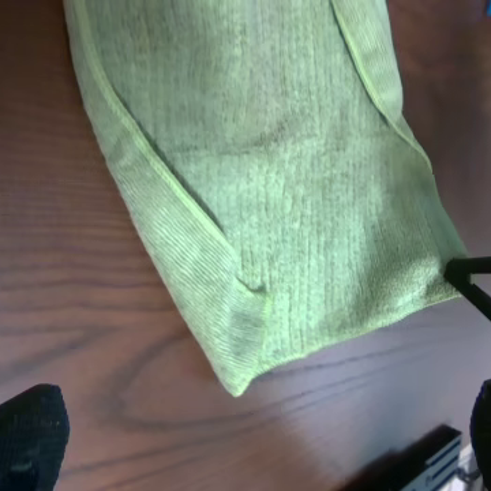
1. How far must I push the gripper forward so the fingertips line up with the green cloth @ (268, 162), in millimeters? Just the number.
196
